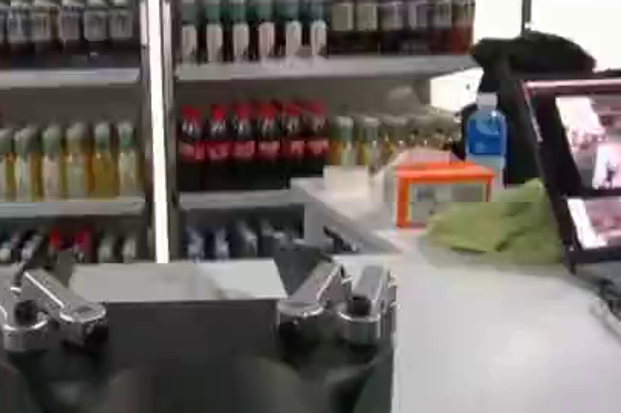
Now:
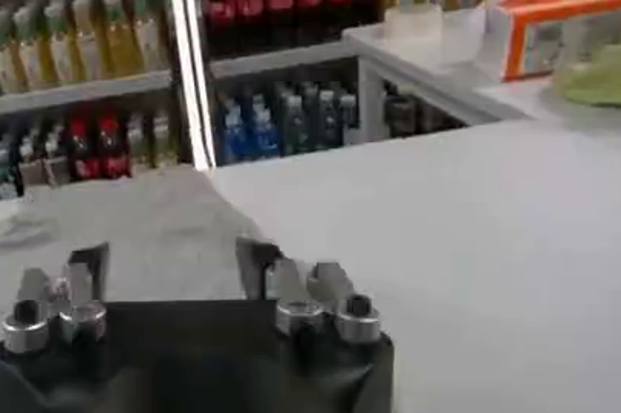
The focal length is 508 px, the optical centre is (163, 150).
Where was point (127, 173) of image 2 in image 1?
hidden
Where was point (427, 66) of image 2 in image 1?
[345, 211]
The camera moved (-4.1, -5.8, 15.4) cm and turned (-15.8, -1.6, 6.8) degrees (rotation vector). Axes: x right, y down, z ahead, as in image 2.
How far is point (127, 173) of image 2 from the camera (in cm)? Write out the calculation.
In image 1: hidden, so can't triangulate
Depth by eye ≈ 132.7 cm
